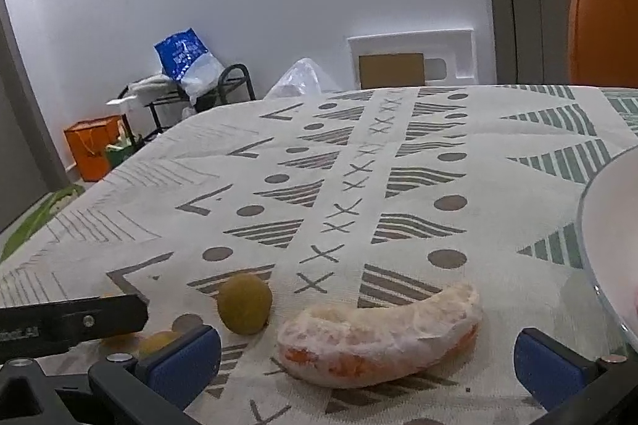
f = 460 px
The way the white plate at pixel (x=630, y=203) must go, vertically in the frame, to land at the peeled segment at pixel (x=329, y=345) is down.
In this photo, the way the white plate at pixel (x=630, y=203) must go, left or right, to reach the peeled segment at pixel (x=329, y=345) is left.
